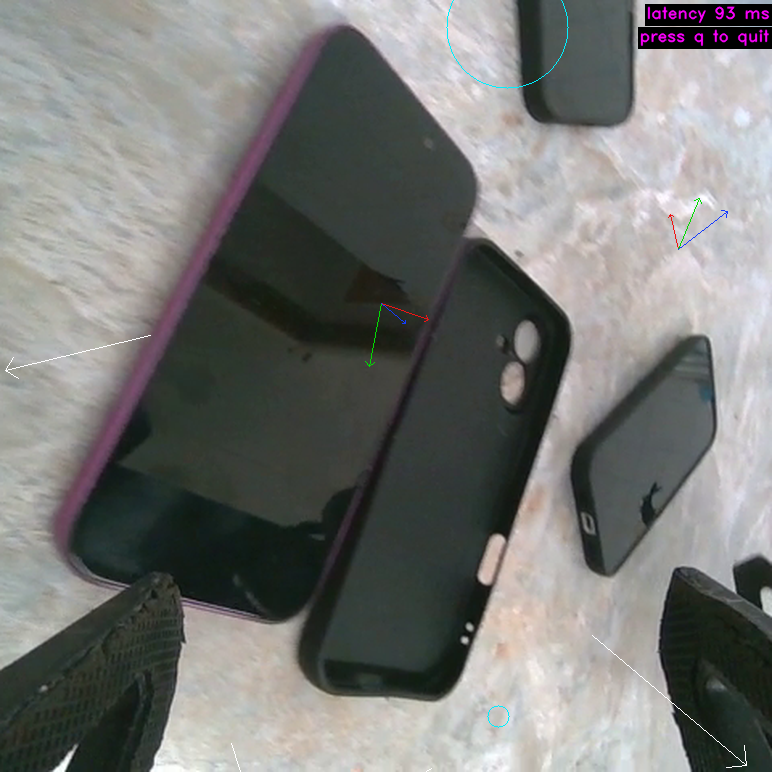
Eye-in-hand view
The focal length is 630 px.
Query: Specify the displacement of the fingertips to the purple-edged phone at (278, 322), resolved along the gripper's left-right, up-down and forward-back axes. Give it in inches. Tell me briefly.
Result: 1.3 in to the left, 0.7 in up and 2.9 in forward.
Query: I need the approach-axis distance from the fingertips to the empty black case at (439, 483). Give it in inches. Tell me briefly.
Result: That'd be 4.1 in.
